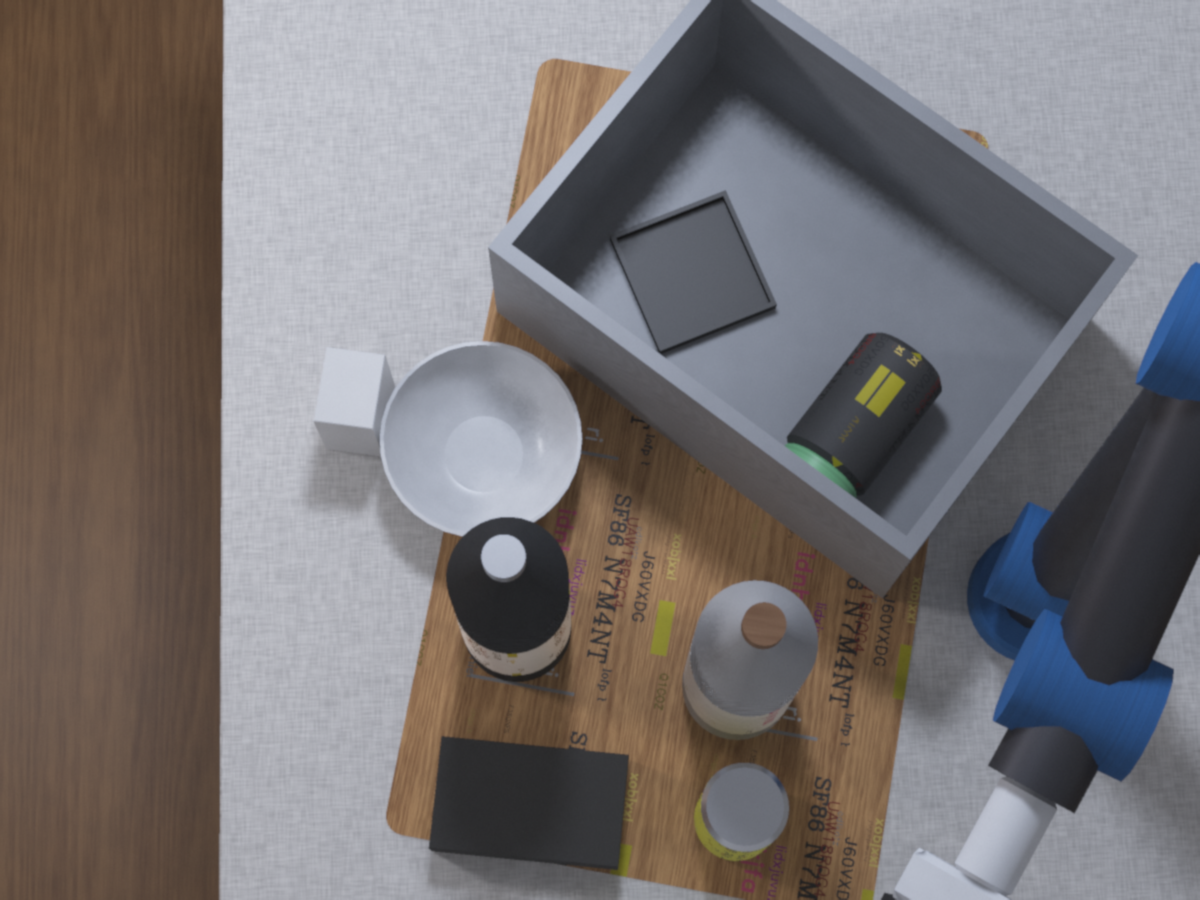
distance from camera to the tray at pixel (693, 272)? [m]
The tray at pixel (693, 272) sits about 1.95 m away.
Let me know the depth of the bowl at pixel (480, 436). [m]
It's 1.92 m away.
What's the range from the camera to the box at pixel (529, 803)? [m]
Maybe 1.81 m.
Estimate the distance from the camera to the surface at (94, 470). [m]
The surface at (94, 470) sits about 2.57 m away.
